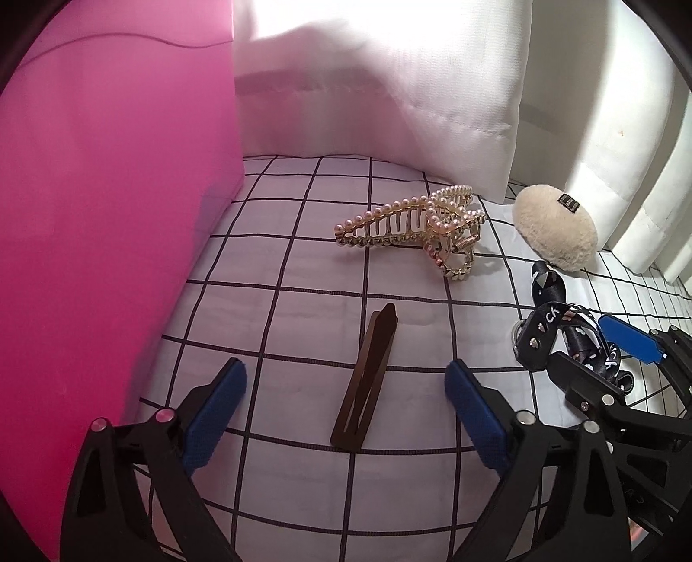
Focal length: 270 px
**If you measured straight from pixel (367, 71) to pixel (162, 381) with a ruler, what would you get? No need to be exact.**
0.26 m.

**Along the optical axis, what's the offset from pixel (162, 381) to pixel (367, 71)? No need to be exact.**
0.06 m.

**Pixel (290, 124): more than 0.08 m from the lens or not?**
Yes.

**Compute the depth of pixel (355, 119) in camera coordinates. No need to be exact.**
0.20 m.

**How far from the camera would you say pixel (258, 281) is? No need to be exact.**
0.14 m.

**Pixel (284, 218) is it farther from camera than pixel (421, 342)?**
Yes.

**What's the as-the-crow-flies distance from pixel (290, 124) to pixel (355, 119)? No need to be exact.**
0.06 m.

